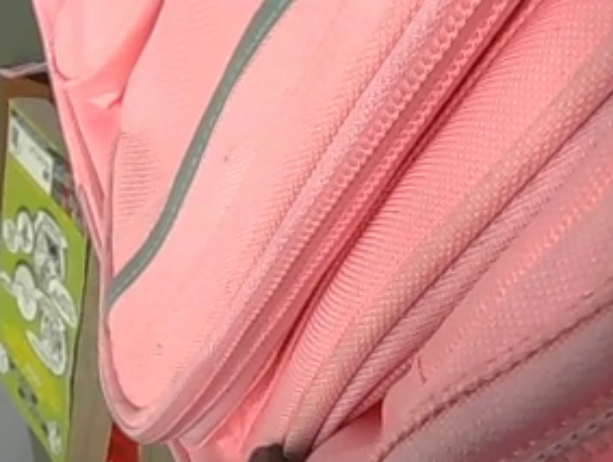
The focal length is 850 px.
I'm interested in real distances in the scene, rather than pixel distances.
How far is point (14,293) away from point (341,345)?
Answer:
about 48.2 cm
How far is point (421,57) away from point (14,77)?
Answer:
about 52.0 cm
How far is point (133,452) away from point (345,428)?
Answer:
about 41.6 cm
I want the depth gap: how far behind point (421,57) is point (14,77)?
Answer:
about 46.9 cm
